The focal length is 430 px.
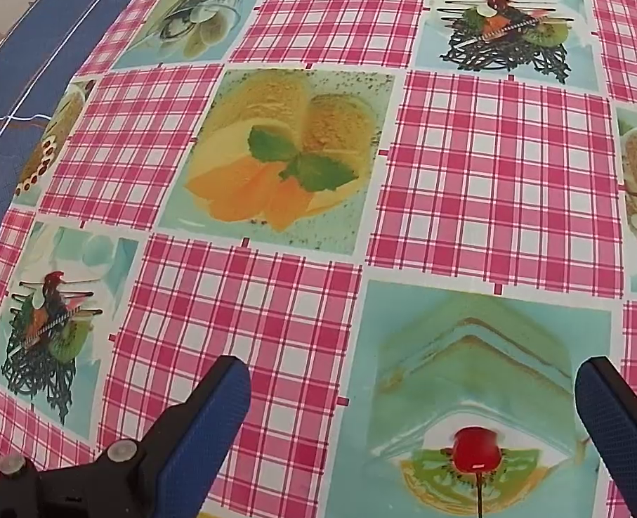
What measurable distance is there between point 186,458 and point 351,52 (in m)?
0.24

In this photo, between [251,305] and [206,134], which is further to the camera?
[206,134]

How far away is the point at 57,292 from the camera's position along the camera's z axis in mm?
238

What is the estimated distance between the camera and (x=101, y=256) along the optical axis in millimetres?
238

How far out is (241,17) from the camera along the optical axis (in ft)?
0.95

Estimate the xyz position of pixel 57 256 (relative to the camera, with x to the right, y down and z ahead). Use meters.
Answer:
(-0.175, 0.000, 0.249)

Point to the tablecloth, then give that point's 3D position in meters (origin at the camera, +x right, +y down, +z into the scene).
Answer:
(482, 182), at (0.081, -0.038, 0.200)

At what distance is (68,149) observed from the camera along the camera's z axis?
0.28 m

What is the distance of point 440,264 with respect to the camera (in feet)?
0.62

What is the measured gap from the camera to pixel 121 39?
1.066ft

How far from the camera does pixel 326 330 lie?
0.19m

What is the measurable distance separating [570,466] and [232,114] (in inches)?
10.23

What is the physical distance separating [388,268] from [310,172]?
0.07 metres

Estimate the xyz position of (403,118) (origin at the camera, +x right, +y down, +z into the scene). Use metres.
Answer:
(0.045, -0.077, 0.224)

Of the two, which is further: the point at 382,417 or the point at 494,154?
the point at 494,154

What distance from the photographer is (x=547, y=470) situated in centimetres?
14.6

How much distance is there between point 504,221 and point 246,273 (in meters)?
0.13

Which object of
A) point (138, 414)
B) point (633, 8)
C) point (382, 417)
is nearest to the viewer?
point (382, 417)
